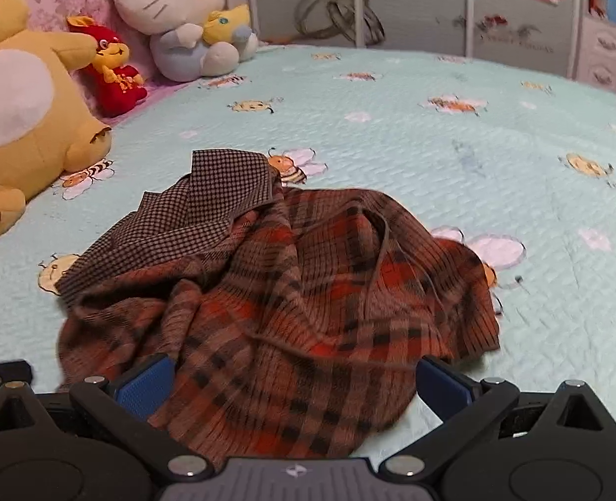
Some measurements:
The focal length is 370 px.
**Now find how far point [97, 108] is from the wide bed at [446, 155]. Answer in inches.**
Straight line: 37.4 inches.

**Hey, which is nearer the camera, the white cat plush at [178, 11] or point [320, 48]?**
Should be the white cat plush at [178, 11].

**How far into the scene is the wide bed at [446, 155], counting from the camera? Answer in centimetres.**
57.5 centimetres from the camera.

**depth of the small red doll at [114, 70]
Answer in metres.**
It's 0.872 metres away.

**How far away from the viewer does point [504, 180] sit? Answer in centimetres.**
The camera is 50.9 centimetres from point [504, 180].

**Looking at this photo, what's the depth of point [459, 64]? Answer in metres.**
1.092 metres.

